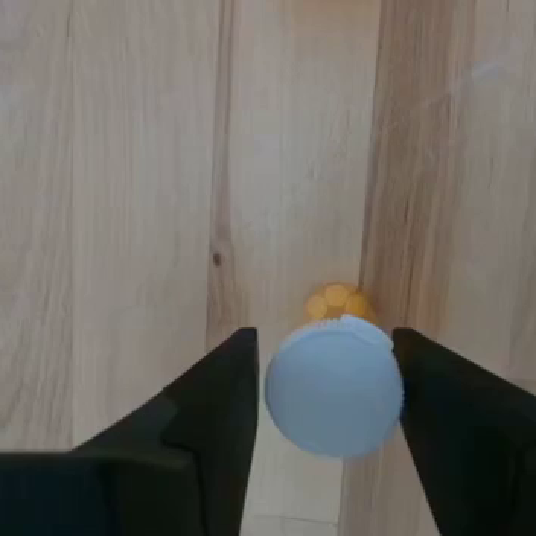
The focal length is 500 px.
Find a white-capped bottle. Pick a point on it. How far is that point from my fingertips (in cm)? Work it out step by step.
Where the fingertips would meet: pixel (328, 352), depth ~ 11.0 cm
White-capped bottle: pixel (335, 387), depth ~ 9.2 cm
Forward = object depth - fingertip depth = 9.2 - 11.0 = -1.8 cm
Right of the fingertips ~ 0.0 cm
Down from the fingertips ~ 0.3 cm
Total distance = sqrt(forward**2 + right**2 + down**2) = sqrt((-1.8)**2 + 0.0**2 + 0.3**2) = 1.8 cm
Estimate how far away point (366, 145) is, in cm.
14.8
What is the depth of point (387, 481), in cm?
16.3
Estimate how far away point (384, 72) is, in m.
0.145
